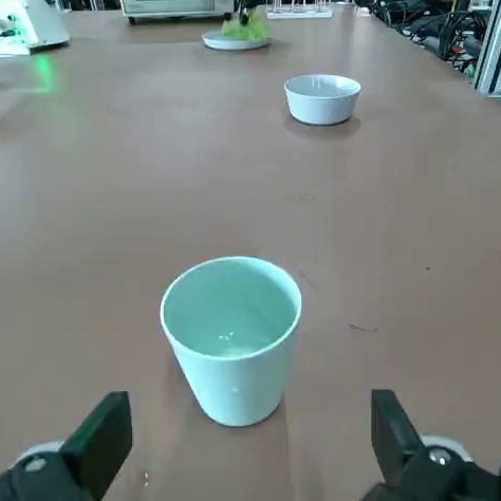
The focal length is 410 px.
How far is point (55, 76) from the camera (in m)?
0.865
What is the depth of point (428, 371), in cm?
28.2
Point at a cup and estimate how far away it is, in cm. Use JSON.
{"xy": [232, 310], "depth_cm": 27.2}
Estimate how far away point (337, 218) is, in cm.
43.3
